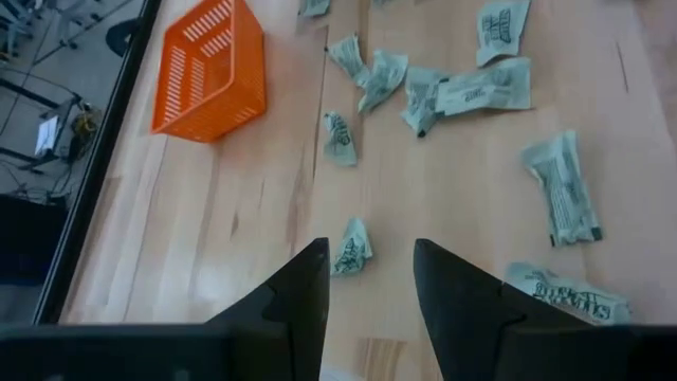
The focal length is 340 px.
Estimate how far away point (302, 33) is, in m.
0.35
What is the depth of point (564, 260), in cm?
17.7
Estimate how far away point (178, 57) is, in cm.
39.2
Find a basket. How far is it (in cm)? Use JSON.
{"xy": [191, 114], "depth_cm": 31.6}
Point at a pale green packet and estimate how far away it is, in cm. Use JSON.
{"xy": [551, 163], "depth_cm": 19.2}
